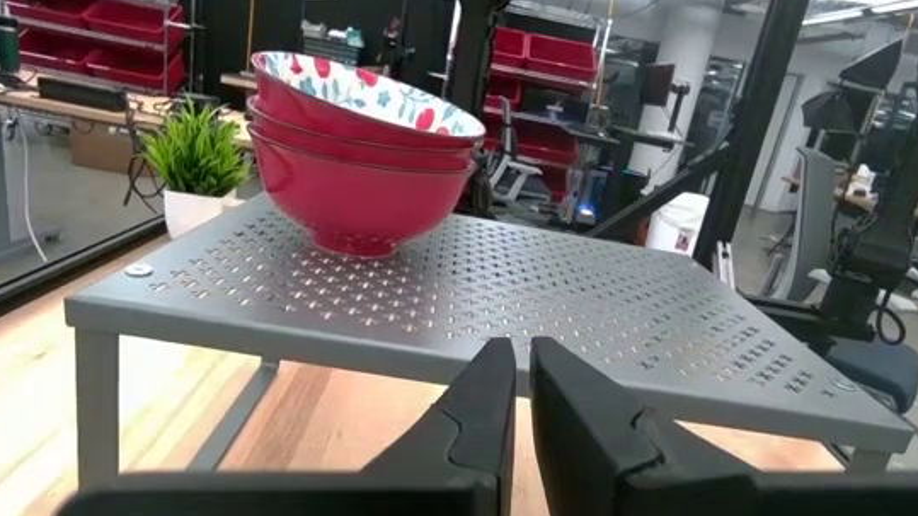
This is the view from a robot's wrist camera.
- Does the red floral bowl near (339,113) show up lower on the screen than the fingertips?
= no
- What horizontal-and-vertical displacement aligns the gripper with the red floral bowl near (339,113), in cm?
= 6.7 to the left and 3.9 up
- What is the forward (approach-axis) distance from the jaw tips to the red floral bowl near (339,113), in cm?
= 14.0
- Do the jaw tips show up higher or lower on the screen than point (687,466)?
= higher
